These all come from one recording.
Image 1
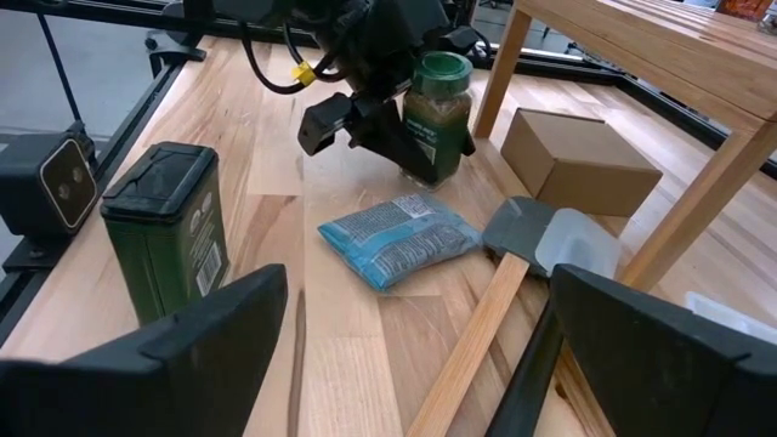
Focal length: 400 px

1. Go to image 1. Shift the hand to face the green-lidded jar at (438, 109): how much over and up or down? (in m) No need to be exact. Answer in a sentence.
Depth aside, aligning with the green-lidded jar at (438, 109) needs a move of 0.03 m right and 0.03 m up.
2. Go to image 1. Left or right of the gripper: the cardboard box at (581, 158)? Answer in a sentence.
To line up with the cardboard box at (581, 158), the gripper must shift right.
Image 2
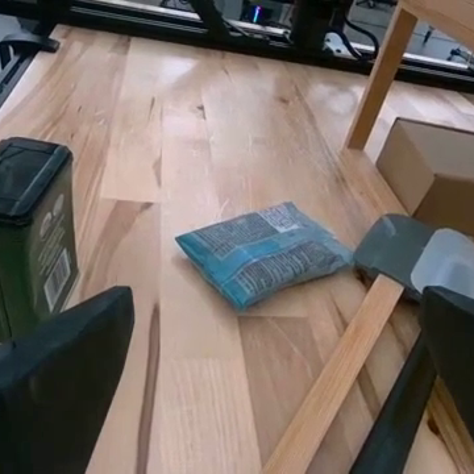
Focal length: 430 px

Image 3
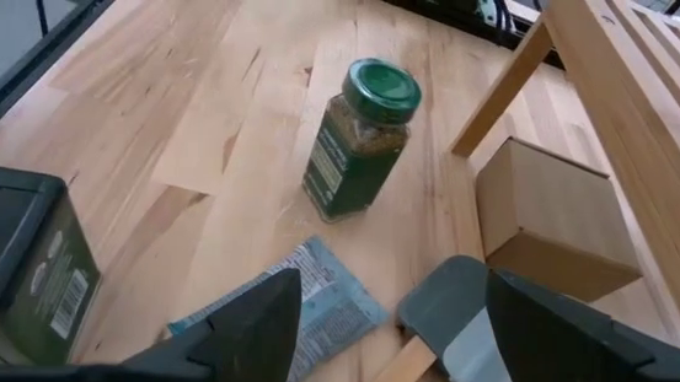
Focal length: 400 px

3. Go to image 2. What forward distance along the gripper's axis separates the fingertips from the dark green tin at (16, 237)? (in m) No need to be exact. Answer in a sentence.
The forward distance from the fingertips along the approach axis to the dark green tin at (16, 237) is 0.06 m.
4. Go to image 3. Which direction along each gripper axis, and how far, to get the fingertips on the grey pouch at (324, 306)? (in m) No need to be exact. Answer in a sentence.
Relative to the jaws and in their own frame, the grey pouch at (324, 306) is 0.03 m left, 0.07 m down and 0.10 m forward.
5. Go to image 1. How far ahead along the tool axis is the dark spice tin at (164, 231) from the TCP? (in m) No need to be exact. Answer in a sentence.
The dark spice tin at (164, 231) lies ahead of the gripper tips, along the gripper axis, by 0.06 m.
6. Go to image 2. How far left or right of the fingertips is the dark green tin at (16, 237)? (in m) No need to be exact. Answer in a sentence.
The left/right gap between the gripper fingers and the dark green tin at (16, 237) measures 0.10 m left.
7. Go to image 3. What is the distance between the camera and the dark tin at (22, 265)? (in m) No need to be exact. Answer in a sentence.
The depth of the dark tin at (22, 265) is 0.14 m.
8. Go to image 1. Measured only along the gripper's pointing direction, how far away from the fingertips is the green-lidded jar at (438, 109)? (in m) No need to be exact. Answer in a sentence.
Ignoring sideways offset, the green-lidded jar at (438, 109) is ahead of the fingertips along the gripper's pointing direction by 0.20 m.
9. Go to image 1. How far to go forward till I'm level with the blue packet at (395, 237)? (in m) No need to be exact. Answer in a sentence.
Ignoring sideways offset, the blue packet at (395, 237) is ahead of the fingertips along the gripper's pointing direction by 0.14 m.
